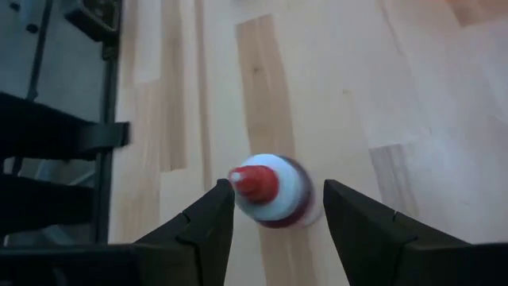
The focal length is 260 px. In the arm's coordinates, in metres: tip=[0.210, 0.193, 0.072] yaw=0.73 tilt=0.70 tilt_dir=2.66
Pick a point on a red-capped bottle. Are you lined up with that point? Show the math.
Red-capped bottle: pixel (269, 191)
Going straight down, the gripper lands at: (285, 192)
Error right in the picture ≈ -0.006 m
Error up in the picture ≈ 0.000 m
Picture right, in the arm's axes = (cos(yaw), sin(yaw)) = (cos(0.73), sin(0.73)) = (0.745, 0.667)
Picture up, in the arm's axes = (-sin(yaw), cos(yaw)) = (-0.667, 0.745)
Move = error right × picture right + error up × picture up = -0.006 × (0.745, 0.667) + 0.000 × (-0.667, 0.745) = (-0.004, -0.004) m
Goal = tip + move = (0.210, 0.193) + (-0.004, -0.004) = (0.206, 0.189) m
Length of the move = √((-0.004)² + (-0.004)²) = 0.006 m
Lined up (within 0.02 m)? 0.006 < 0.02, so yes
